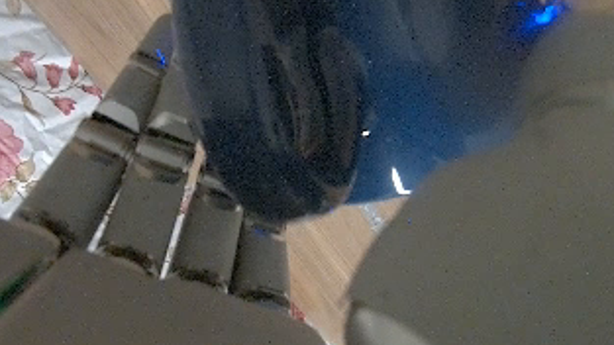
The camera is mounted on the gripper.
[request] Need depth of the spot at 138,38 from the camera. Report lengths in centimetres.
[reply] I'd say 38.5 centimetres.
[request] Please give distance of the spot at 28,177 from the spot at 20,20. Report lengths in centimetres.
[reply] approx 15.4 centimetres
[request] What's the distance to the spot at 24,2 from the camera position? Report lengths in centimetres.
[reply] Roughly 43.2 centimetres from the viewpoint.
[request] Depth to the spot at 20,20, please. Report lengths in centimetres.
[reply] Looks like 43.1 centimetres.
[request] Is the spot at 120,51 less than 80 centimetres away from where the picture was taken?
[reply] yes
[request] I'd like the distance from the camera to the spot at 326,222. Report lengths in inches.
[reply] Roughly 18.5 inches from the viewpoint.
